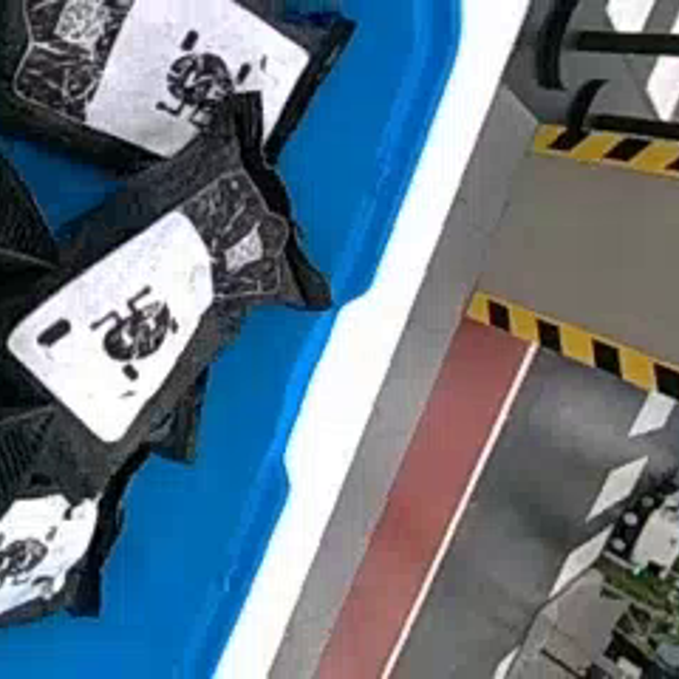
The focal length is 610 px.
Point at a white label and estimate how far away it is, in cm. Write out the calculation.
Position in the image: (100, 340)
Edge pixels: (55, 395), (205, 245)
Size in the image = √((205 - 55)² + (395 - 245)²) = 212 px
Actual size ≈ 6.9 cm
Depth = focal length · actual size / size in the image = 610 · 6.9 / 212 = 19.9 cm
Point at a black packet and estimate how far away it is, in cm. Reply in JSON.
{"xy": [94, 77], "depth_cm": 18.3}
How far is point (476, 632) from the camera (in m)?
4.459
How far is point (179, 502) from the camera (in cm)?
27.6
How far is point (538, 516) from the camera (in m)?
4.479
